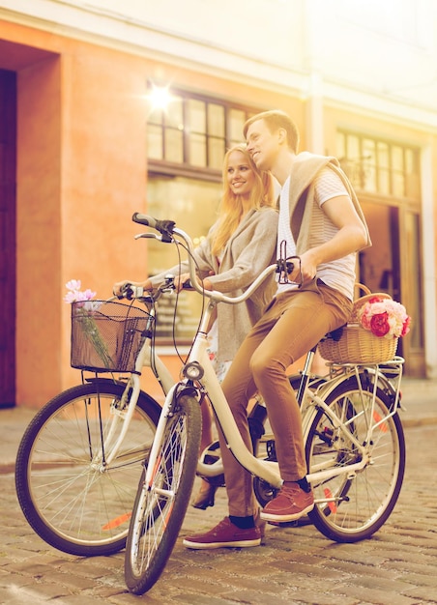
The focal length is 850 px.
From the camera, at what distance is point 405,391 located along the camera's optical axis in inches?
454

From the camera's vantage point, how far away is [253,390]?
371cm

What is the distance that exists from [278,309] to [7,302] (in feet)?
20.4

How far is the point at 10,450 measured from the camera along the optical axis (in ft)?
21.7

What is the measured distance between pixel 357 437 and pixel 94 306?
1.39m

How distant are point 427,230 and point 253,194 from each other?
30.6 ft

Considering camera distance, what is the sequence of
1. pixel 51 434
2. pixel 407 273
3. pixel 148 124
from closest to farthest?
pixel 51 434, pixel 148 124, pixel 407 273

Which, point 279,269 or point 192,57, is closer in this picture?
point 279,269

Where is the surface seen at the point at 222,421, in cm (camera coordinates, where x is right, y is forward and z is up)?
(2, 348, -49)

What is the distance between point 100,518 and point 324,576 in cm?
112

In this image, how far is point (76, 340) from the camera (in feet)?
11.1

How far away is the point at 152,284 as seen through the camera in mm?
3781

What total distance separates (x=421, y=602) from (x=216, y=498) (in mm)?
2465

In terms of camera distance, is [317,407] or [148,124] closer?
[317,407]

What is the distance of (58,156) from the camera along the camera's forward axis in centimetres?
890

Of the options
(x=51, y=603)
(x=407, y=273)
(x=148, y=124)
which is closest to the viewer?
(x=51, y=603)

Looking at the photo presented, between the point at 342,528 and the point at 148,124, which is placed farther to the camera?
the point at 148,124

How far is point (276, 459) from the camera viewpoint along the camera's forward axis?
3.62m

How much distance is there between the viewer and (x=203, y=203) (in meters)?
10.3

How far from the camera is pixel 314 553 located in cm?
364

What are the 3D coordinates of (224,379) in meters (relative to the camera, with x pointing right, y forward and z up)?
(0.03, 3.74, -0.34)

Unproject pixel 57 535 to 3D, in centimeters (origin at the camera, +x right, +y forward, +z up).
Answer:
(-65, 344, -94)

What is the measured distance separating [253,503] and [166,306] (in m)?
6.21
